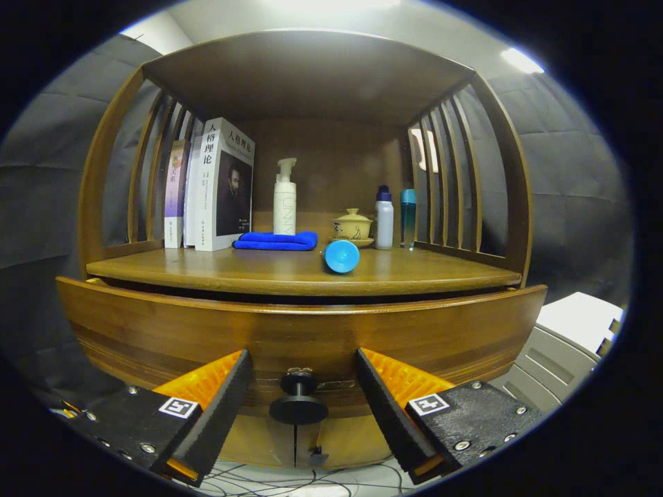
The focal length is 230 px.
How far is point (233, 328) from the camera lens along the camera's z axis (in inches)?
5.39

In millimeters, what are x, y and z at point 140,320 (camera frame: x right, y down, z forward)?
(-153, 67, 126)

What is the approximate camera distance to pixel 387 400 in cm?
8.0

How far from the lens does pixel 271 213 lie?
0.52 metres

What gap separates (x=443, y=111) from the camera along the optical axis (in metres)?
0.33

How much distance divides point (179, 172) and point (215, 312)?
33.7 cm

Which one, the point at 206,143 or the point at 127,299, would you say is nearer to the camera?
the point at 127,299

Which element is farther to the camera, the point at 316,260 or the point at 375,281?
the point at 316,260

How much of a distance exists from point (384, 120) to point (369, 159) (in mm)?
136

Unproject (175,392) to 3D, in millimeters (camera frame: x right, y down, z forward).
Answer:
(-73, 81, 67)

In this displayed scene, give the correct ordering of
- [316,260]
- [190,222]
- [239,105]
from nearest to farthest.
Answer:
1. [316,260]
2. [190,222]
3. [239,105]

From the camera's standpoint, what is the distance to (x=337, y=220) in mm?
418

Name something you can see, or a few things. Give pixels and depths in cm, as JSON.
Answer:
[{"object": "folded blue cloth", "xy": [275, 241], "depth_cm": 37.5}, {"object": "lidded yellow cup", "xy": [353, 226], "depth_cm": 41.1}, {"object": "white pump bottle", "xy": [284, 201], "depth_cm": 41.6}, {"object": "countertop", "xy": [266, 273], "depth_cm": 20.3}]

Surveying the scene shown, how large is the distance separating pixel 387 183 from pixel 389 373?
1.720 ft

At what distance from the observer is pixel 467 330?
166 mm

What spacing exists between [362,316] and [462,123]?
1.307 ft

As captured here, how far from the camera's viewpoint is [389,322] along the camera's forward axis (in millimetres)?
152

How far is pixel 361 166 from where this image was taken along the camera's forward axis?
20.93 inches
